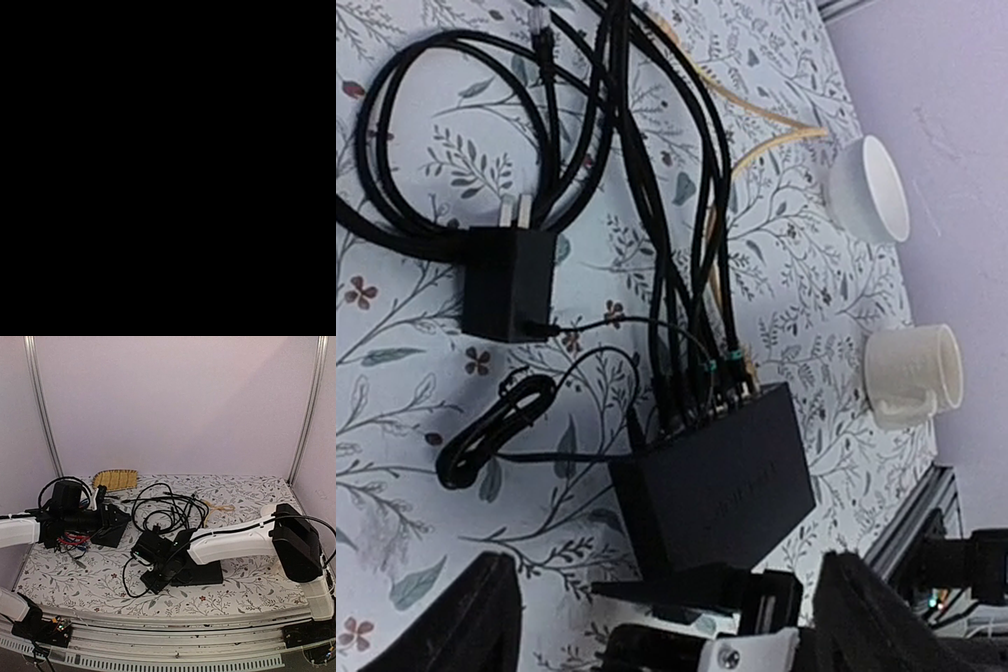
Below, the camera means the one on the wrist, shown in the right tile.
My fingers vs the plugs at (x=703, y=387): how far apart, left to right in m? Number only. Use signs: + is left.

-0.021

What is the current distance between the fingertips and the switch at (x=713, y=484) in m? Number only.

0.229

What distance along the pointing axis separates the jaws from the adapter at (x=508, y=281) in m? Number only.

0.150

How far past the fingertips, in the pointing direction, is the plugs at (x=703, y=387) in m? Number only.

0.223

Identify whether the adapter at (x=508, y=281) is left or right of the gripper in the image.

left

